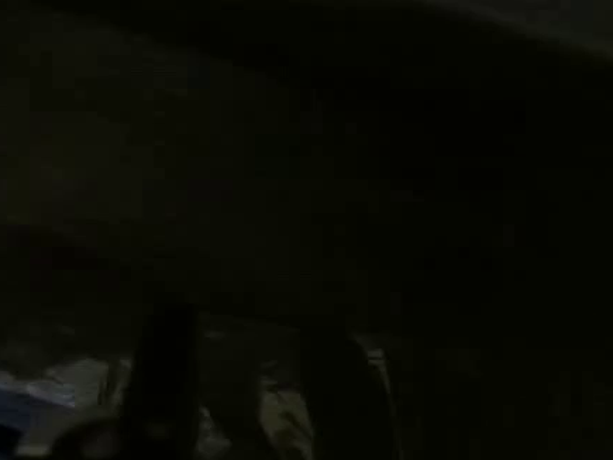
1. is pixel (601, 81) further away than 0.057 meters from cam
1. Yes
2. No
1
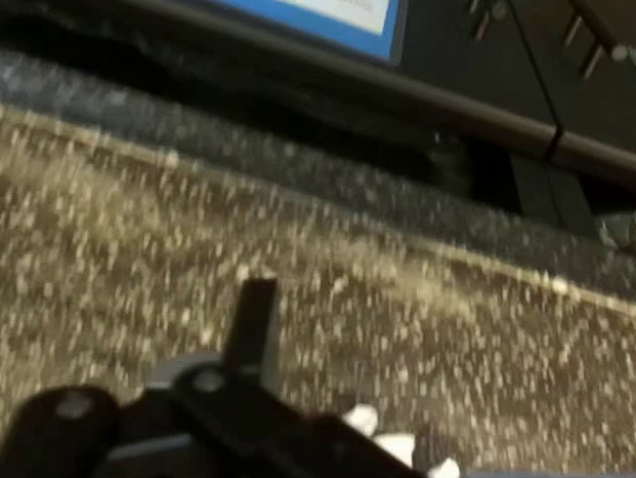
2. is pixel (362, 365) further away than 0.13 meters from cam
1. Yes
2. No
1
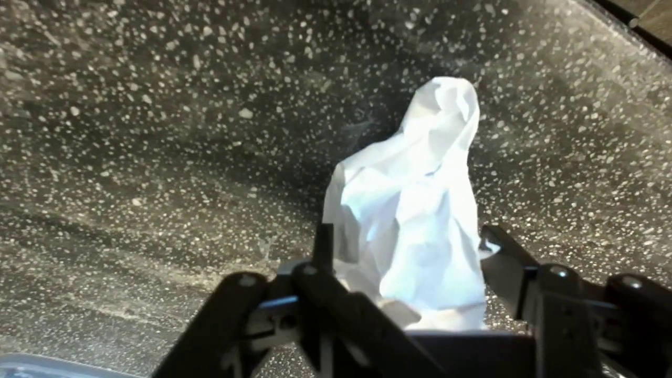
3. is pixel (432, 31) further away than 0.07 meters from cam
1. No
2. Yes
2
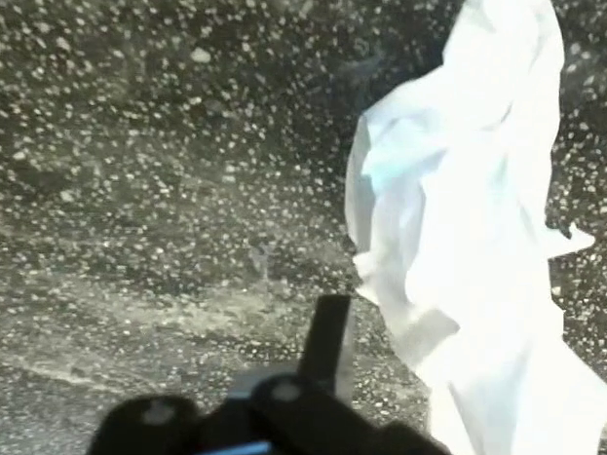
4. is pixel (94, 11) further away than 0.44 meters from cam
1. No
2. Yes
1
